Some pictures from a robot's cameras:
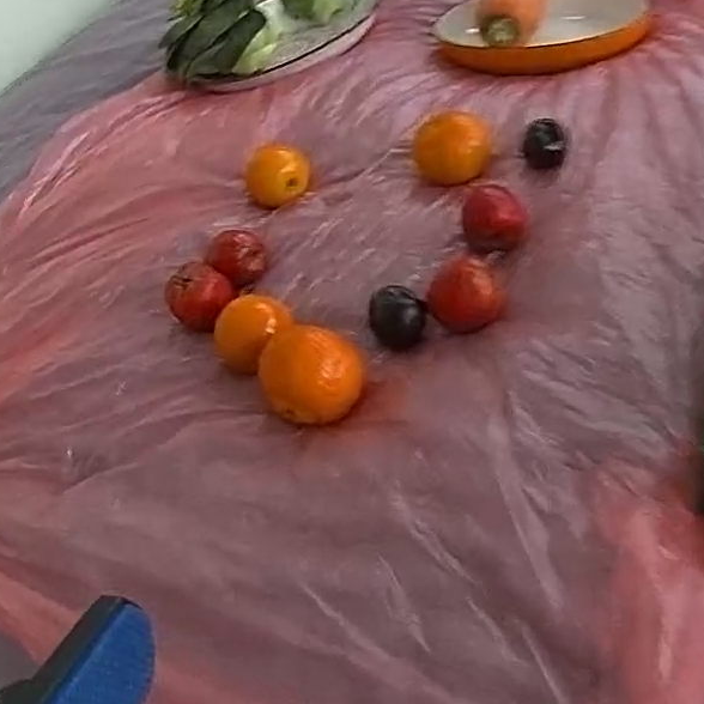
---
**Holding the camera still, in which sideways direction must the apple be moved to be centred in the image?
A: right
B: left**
B

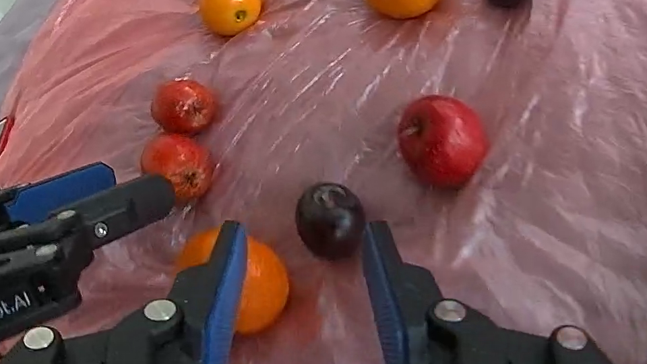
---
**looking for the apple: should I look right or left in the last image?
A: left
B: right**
A

